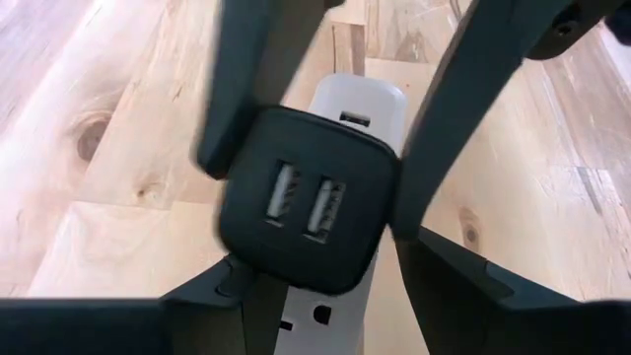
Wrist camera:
(1) How far does point 302,179 lie from the point of view of this shot (cm)?
Solution: 6.6 cm
(2) Checking: how far is point 177,242 from my camera right now (cm)?
Solution: 15.7 cm
(3) What's the depth of point 328,302 in this frame (cm)?
Solution: 10.5 cm
(4) Estimate depth: point 428,253. In cm, please.
Solution: 8.2 cm
